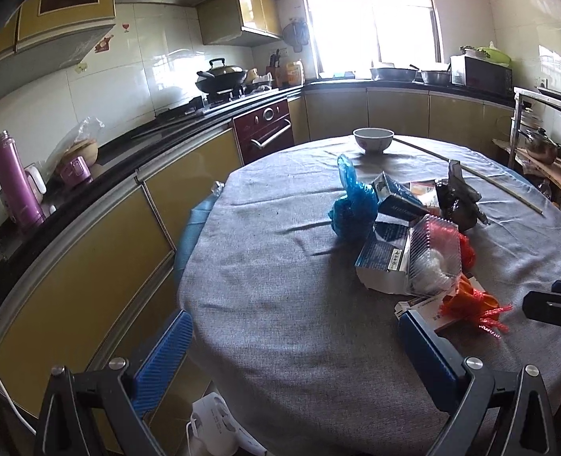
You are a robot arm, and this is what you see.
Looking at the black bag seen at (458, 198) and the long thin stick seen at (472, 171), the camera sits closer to the black bag.
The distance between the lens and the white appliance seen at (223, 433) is 0.412 m.
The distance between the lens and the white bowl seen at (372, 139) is 0.577 m.
